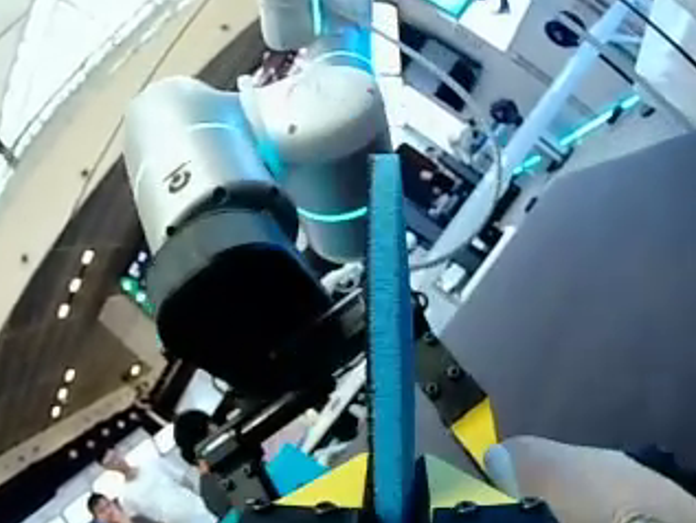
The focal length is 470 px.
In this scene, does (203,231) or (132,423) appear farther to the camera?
(132,423)

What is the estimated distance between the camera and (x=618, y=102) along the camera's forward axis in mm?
3646

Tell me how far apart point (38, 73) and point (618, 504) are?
653.1 cm

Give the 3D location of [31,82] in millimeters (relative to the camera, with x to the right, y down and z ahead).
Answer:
(-4096, -2286, 4610)

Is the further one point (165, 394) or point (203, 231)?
point (165, 394)

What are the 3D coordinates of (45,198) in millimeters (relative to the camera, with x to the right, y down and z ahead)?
(-3844, -810, 4930)

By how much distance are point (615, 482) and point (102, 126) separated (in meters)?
5.874

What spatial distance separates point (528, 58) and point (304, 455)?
4.505 m

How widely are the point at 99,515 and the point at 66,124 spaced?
4489 mm

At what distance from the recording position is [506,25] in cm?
383.2

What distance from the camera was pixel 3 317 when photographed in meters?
5.029

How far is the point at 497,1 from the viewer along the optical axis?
11.918 ft

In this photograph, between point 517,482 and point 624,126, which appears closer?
point 517,482

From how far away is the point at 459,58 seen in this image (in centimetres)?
491.8

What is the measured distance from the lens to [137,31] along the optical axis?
4598 millimetres

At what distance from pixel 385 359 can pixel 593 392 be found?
269 mm

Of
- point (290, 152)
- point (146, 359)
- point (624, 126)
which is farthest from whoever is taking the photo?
point (146, 359)

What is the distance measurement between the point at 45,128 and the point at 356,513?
6.239 metres

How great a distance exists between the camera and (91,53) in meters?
4.577

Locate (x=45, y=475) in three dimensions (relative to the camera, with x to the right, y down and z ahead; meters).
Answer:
(-4.875, 3.242, 5.596)

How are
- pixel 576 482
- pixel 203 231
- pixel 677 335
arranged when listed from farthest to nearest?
1. pixel 677 335
2. pixel 203 231
3. pixel 576 482

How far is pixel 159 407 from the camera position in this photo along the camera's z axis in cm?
643.2

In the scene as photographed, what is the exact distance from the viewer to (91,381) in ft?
21.770
